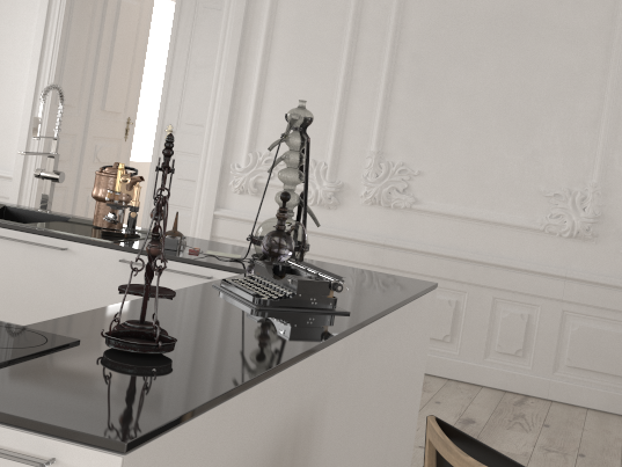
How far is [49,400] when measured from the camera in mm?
1881

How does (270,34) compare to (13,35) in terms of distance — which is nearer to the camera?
(270,34)

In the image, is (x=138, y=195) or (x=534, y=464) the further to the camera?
(x=534, y=464)

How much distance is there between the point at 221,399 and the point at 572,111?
4.67 meters

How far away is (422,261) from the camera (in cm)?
657

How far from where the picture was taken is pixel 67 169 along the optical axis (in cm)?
784

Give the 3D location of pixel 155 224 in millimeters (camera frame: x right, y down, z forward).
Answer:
(-369, -25, 2477)

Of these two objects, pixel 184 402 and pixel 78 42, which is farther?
pixel 78 42

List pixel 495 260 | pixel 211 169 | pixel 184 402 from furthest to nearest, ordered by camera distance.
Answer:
pixel 211 169
pixel 495 260
pixel 184 402

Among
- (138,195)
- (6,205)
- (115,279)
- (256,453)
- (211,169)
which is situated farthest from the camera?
(211,169)

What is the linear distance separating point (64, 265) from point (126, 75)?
4.45 metres

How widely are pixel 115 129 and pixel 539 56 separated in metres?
3.60

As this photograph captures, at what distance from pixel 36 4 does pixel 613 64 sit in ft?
13.4

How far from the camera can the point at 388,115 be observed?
6616 millimetres

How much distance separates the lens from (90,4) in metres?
7.68

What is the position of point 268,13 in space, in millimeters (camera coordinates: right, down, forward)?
(-290, -1478, 6804)

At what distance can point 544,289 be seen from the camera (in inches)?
250

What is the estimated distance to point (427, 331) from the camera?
13.7ft

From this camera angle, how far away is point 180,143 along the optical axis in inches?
303

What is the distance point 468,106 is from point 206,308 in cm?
387

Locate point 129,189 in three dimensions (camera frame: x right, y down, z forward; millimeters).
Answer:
(-774, -192, 4429)

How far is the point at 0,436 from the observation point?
1.77m

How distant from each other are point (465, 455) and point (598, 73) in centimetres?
434
